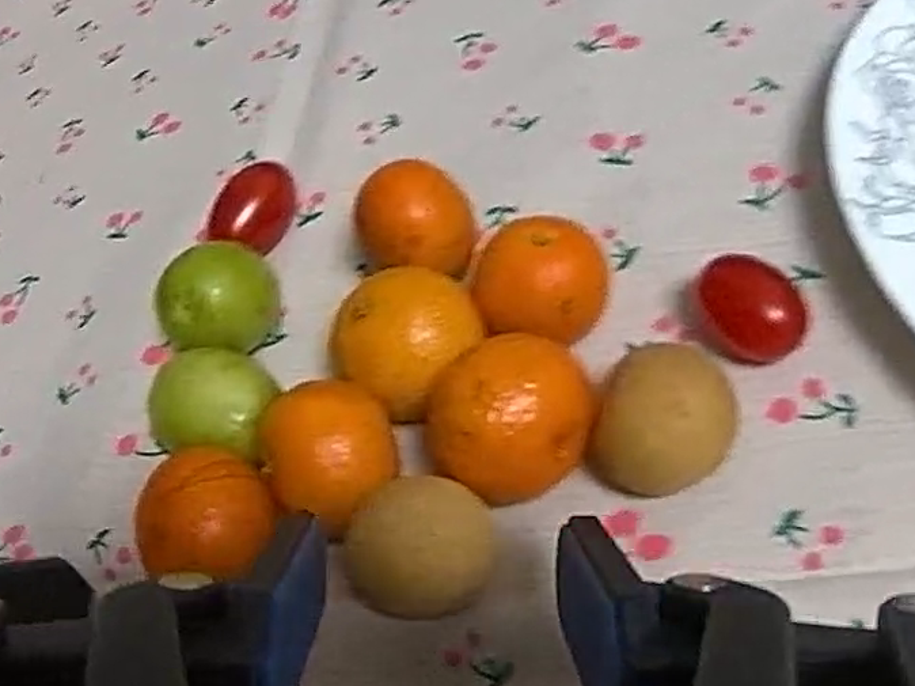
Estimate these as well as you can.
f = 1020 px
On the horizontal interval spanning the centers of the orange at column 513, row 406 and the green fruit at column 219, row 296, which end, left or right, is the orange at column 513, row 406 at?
right
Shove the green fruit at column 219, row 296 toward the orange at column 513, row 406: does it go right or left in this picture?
right
